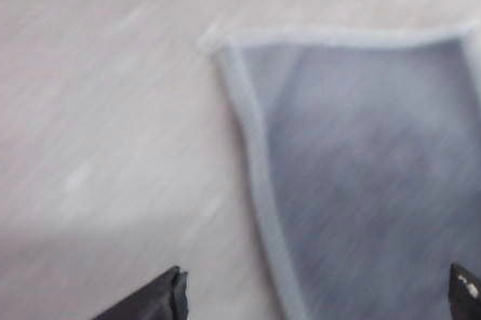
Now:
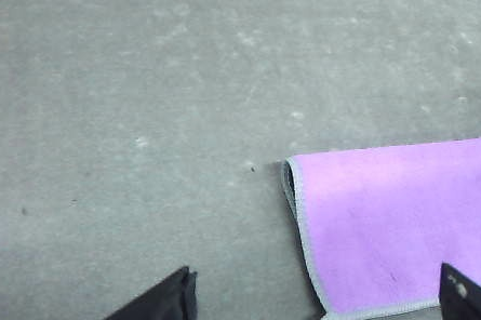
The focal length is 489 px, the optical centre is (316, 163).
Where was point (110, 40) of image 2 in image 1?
[38, 34]
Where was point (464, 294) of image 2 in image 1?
on the gripper
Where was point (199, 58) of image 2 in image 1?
[154, 65]
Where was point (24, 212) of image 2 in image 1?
out of view
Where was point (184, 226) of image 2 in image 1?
hidden
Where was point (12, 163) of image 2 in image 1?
out of view
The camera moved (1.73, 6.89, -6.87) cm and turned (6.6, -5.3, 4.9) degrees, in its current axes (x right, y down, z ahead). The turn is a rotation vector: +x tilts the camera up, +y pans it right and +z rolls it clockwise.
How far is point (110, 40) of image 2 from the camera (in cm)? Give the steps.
Same point in image 1: (38, 34)
Lens distortion: small
Without the rotation = (38, 34) rotated by (-6.6, 5.3, -4.9) degrees = (93, 118)
Parallax in y = 118 - 40 = 78 px
Pixels from centre = 118 - 163 = -45 px
Depth = (focal length · move down - pixels from centre · move ahead) / parallax = (489 · 6.89 - (-45) · (-6.87)) / 78 = (3369.21 - 309.15) / 78 = 3060.06 / 78 = 39.2 cm
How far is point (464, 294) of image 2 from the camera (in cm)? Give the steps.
Same point in image 1: it moves with the camera, so can't triangulate
Estimated depth ≈ 10.8 cm
